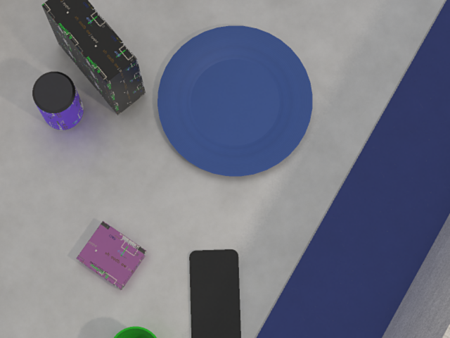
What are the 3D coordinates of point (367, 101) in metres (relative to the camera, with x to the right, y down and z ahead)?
(0.229, -0.109, 2.232)

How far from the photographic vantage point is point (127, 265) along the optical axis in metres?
2.15

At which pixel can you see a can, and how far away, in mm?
(58, 100), 2110 mm

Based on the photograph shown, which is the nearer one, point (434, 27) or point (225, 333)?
point (225, 333)

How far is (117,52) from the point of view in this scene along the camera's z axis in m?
2.04

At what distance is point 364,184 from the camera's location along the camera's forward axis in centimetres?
288.5

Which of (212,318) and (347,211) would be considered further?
(347,211)

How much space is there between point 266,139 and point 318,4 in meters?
0.24

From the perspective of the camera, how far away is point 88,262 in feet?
7.07

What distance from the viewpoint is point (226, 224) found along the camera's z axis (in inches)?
86.40

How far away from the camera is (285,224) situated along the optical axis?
2194 millimetres

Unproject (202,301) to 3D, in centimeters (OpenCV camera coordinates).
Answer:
(-3.5, 20.6, 216.3)

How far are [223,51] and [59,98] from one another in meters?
0.29

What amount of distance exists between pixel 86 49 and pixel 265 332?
0.98m

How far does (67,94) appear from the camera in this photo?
2.11 m

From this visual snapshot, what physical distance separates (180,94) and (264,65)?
0.14 metres

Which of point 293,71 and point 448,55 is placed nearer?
point 293,71

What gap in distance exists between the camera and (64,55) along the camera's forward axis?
2.25m
